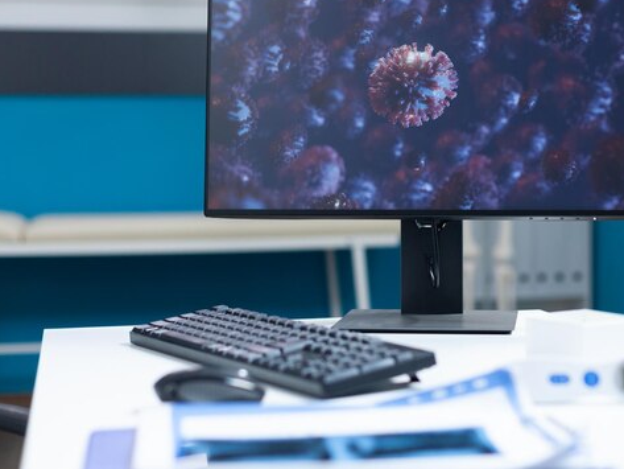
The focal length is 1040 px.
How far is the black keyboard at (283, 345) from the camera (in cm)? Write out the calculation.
Endpoints: (151, 322), (413, 378)
True size ≈ 23.6 cm
Size in pixels = √((413 - 151)² + (378 - 322)²) = 268 px
Depth = focal length · true size / size in pixels = 1040 · 23.6 / 268 = 91.6 cm
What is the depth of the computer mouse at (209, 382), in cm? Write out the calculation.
Endpoints: (153, 387), (263, 388)
True size ≈ 8.2 cm
Size in pixels = √((263 - 153)² + (388 - 387)²) = 110 px
Depth = focal length · true size / size in pixels = 1040 · 8.2 / 110 = 77.5 cm
